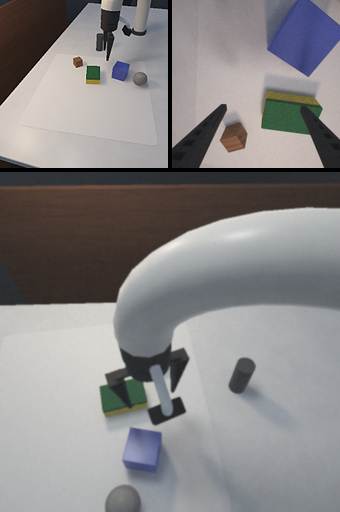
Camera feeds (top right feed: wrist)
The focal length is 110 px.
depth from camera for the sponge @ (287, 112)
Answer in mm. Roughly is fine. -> 174
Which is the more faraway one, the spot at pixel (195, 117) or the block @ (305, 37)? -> spot at pixel (195, 117)
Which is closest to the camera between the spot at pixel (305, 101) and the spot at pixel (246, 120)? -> spot at pixel (305, 101)
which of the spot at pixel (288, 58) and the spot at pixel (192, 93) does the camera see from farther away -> spot at pixel (192, 93)
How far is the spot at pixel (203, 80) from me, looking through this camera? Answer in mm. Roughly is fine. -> 202
